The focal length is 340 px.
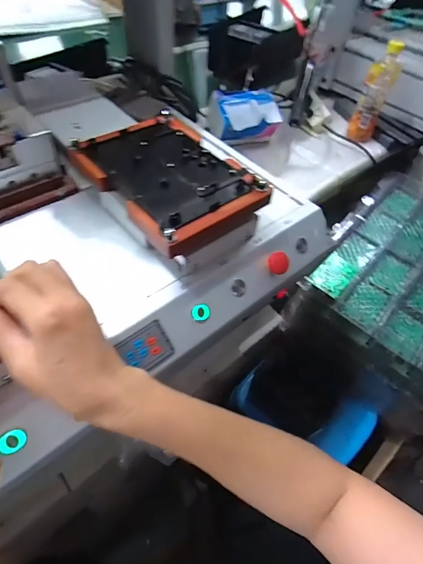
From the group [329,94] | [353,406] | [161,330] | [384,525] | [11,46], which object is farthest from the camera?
[11,46]

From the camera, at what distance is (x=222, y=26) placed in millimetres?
1046

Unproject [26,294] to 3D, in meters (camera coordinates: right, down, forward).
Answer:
(-0.133, 0.009, 0.245)

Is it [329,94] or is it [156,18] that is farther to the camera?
[329,94]

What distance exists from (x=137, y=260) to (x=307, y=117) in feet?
2.306

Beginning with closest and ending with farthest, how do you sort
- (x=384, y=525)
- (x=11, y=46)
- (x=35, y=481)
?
(x=384, y=525) → (x=35, y=481) → (x=11, y=46)

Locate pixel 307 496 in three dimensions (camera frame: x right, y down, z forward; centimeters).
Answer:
(8.1, 18.2, 29.1)

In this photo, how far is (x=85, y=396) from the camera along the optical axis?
0.793 feet

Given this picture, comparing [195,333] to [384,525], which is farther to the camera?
[195,333]

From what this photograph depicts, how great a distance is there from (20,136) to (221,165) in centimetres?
24.3

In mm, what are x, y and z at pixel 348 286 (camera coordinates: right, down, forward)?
(262, 8, 655)

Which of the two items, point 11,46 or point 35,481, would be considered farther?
point 11,46

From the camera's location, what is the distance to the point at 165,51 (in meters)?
0.589

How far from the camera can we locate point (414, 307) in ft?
2.177

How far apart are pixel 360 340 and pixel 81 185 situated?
54.6 cm

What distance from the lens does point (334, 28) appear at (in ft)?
2.881

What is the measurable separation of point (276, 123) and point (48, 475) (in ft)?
2.704

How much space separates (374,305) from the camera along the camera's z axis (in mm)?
657

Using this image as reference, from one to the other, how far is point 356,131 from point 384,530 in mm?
848

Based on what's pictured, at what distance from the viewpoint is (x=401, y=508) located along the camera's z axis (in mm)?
280

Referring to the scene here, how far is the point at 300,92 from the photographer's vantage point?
0.843 m

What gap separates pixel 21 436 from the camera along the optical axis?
299 mm

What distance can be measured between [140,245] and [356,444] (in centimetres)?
62.5
